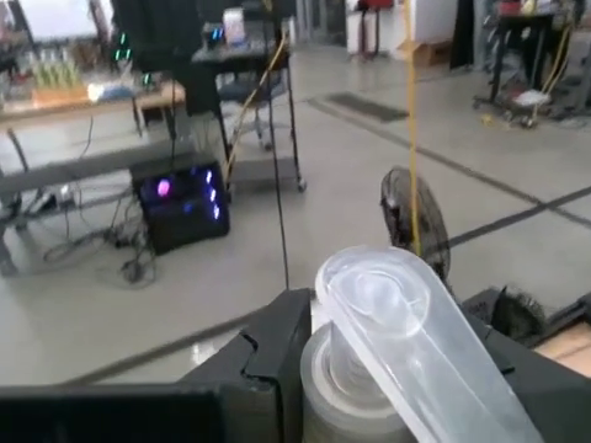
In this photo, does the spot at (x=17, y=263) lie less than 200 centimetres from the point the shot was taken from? nope
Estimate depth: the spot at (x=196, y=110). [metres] 2.59 metres
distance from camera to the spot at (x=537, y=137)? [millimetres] 3260 millimetres
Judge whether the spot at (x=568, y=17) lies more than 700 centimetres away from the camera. nope
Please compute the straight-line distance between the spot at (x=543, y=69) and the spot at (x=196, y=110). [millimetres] 3314 millimetres
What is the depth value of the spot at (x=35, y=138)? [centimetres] 292 centimetres
